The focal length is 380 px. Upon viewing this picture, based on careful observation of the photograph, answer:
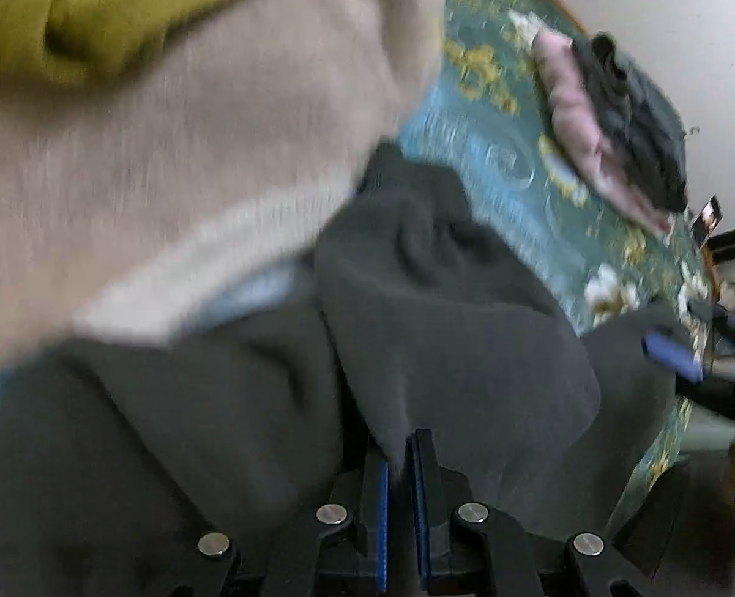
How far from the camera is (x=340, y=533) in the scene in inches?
2.68

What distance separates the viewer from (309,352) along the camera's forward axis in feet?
0.452

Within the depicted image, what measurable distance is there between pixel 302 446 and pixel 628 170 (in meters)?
0.478

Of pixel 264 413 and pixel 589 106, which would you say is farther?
pixel 589 106

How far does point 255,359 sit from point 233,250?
0.060m

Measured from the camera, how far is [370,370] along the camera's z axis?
0.130 metres

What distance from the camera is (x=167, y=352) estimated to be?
13.8 centimetres

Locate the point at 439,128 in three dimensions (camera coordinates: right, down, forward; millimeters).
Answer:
(54, -136, 272)

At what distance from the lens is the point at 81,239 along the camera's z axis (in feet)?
0.474

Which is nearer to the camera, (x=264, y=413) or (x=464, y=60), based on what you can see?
(x=264, y=413)

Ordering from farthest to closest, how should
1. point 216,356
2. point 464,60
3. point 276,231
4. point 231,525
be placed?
point 464,60, point 276,231, point 216,356, point 231,525

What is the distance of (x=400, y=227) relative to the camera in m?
0.182

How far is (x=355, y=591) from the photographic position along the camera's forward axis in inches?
2.29

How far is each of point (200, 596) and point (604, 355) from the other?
0.339 m

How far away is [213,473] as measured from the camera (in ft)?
0.378

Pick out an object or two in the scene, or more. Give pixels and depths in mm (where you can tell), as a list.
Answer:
- dark grey garment (458, 353): 145 mm
- olive knit (121, 4)
- beige sweater (152, 169): 156 mm

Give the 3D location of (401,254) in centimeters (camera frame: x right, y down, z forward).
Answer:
(1.6, -2.1, 17.7)

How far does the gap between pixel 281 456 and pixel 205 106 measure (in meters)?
0.160
